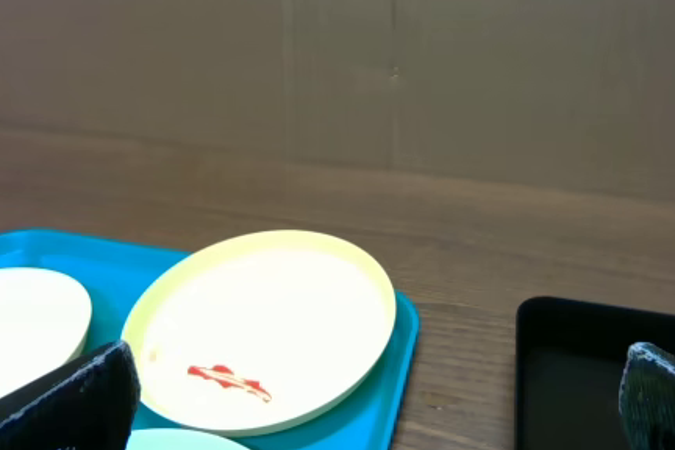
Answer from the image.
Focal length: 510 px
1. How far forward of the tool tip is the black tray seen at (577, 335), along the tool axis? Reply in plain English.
Depth-wise, along the approach, the black tray seen at (577, 335) lies in front of the fingers by 20.2 centimetres.
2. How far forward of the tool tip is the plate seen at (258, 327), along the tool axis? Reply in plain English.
Depth-wise, along the approach, the plate seen at (258, 327) lies in front of the fingers by 21.8 centimetres.
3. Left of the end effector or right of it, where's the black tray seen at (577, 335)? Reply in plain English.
To grasp the black tray seen at (577, 335), the jaws have to slide right.
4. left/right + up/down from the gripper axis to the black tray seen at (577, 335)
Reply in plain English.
To center the black tray seen at (577, 335) on the tool axis, the gripper moves 13.7 centimetres to the right and 16.7 centimetres down.
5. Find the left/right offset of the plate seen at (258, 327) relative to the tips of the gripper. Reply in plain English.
The lateral move that lines the hand up with the plate seen at (258, 327) is 8.7 centimetres to the left.
